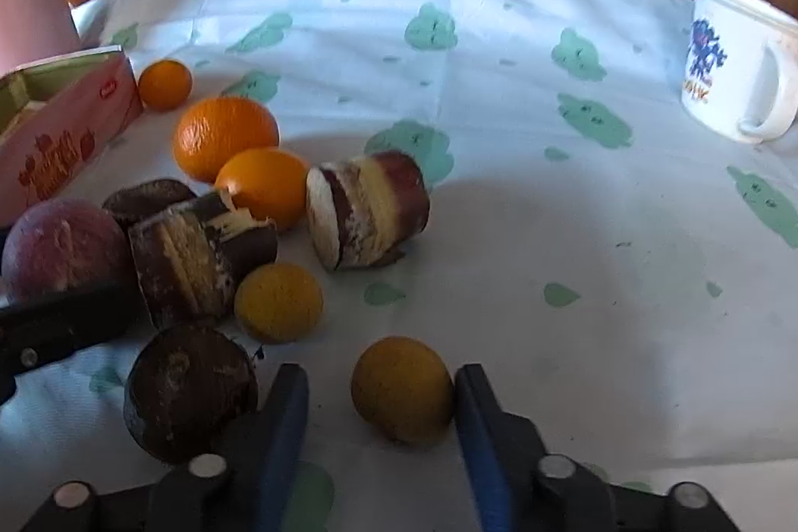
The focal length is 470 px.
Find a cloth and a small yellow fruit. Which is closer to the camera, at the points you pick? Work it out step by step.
Cloth: at (757, 325), depth ≈ 13.9 cm
Small yellow fruit: at (403, 393), depth ≈ 11.1 cm
Compare the depths: 11.1 < 13.9
Closer to the camera: small yellow fruit
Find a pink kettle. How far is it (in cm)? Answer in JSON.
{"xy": [7, 30], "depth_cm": 29.2}
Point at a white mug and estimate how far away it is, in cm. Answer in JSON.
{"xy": [744, 48], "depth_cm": 20.2}
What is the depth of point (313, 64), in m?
0.312
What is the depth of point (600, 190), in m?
0.198
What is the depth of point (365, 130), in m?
0.240
